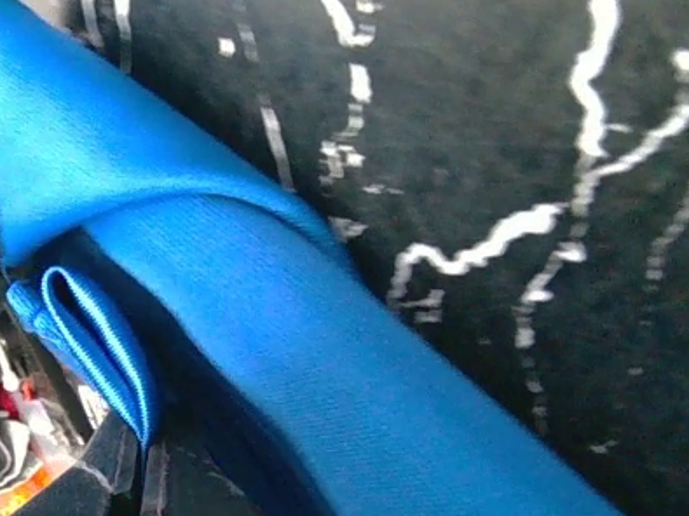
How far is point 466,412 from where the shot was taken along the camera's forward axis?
0.254 ft

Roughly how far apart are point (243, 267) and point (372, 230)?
0.052 feet

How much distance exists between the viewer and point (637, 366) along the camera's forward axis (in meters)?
0.070

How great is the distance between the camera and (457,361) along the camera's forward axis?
9.0cm

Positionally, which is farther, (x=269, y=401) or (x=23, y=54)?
(x=23, y=54)

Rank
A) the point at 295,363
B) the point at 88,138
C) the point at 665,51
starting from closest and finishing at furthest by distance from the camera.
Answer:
1. the point at 665,51
2. the point at 295,363
3. the point at 88,138

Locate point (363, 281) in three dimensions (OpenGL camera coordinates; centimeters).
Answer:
(0.2, -0.3, -9.9)

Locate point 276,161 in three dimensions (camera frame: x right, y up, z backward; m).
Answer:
(-0.010, 0.013, -0.104)

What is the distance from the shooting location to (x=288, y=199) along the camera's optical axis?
9.5 centimetres

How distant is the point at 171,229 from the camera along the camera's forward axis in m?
0.095

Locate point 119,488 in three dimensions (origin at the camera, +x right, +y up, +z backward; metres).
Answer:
(-0.028, -0.029, -0.090)

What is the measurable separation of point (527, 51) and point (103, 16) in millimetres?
89

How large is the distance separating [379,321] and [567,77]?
0.032m

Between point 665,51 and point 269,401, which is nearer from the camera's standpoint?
point 665,51

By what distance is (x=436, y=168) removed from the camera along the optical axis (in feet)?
0.264

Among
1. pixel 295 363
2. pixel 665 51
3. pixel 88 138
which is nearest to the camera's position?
pixel 665 51

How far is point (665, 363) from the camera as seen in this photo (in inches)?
2.68

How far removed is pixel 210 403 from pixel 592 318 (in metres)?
0.047

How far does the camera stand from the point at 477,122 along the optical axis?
7.4 centimetres

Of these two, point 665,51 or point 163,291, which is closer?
point 665,51

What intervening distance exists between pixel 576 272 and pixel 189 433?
0.063 m

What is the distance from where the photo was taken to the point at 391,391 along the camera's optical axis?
78mm
